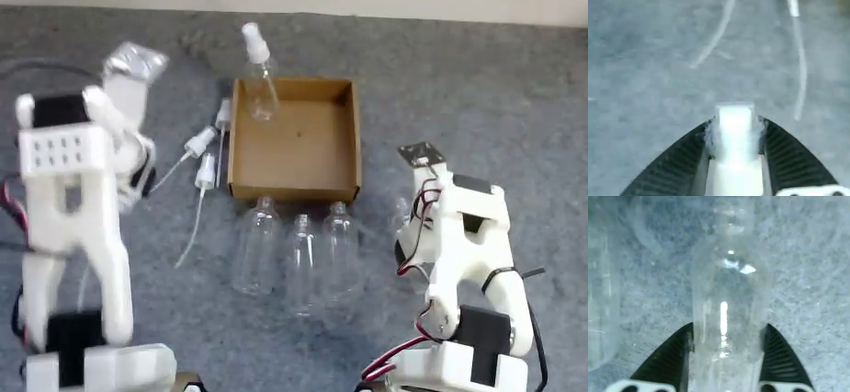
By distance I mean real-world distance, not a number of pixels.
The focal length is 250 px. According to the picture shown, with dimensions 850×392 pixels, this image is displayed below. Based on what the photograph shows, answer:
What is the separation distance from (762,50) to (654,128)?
131 mm

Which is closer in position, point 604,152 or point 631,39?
point 631,39

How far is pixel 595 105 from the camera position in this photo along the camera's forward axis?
0.259m

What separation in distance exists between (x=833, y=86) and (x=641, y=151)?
0.200 metres

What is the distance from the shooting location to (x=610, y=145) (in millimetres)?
274

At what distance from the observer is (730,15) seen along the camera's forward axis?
0.685 feet

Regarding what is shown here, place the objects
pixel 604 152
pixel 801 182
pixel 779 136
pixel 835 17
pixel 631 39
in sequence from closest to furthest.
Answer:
pixel 801 182
pixel 779 136
pixel 835 17
pixel 631 39
pixel 604 152

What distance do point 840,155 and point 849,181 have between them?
0.103 ft

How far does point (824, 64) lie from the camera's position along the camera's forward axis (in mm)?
214

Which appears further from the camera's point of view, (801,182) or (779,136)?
(779,136)

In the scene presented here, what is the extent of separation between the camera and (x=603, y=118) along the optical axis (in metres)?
0.263

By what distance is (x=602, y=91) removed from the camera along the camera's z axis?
252 mm

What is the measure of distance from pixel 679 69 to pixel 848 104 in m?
0.156

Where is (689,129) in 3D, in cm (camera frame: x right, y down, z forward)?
(-2.9, 3.2, 25.5)

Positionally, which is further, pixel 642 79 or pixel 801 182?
pixel 642 79

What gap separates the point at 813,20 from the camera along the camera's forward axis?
0.662ft

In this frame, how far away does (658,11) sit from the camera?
21.6 cm

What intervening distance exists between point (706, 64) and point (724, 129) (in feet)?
0.397

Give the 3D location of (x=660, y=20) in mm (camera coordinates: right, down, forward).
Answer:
(-50, -66, 218)

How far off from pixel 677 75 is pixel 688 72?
11 millimetres

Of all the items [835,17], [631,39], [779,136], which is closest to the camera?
[779,136]

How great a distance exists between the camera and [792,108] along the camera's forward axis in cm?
23.2

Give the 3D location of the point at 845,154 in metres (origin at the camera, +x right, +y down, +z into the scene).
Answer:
(0.122, 0.054, 0.241)
